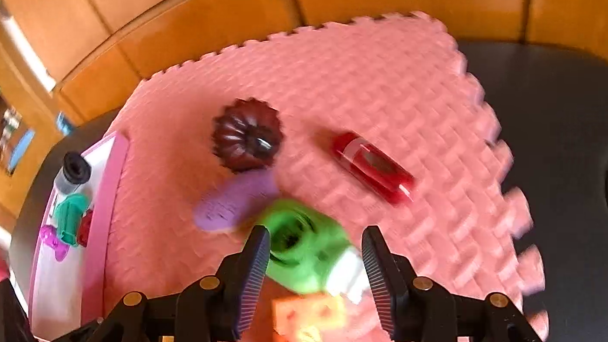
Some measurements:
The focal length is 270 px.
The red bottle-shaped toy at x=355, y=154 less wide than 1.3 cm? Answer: No
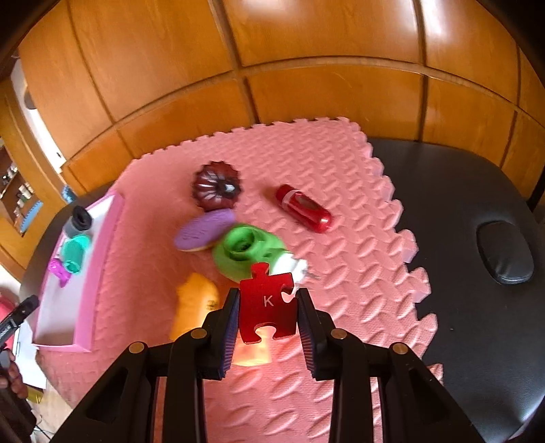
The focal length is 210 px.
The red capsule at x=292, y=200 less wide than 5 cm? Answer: Yes
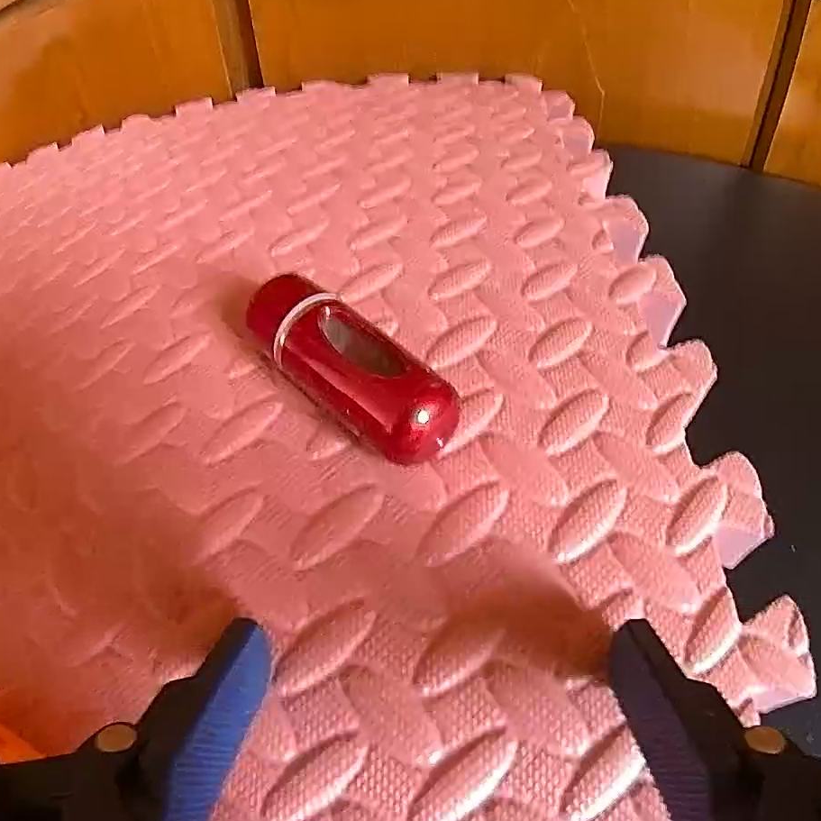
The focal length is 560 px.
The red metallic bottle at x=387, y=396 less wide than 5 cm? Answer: Yes
